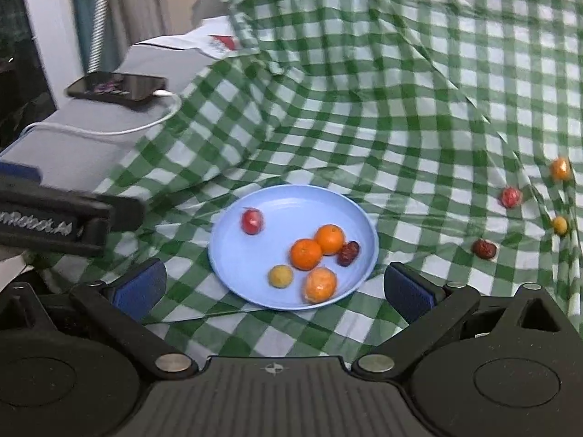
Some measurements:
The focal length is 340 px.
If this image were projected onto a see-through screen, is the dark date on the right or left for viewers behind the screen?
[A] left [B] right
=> [A] left
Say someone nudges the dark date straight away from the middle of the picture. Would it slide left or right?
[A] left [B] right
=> [B] right
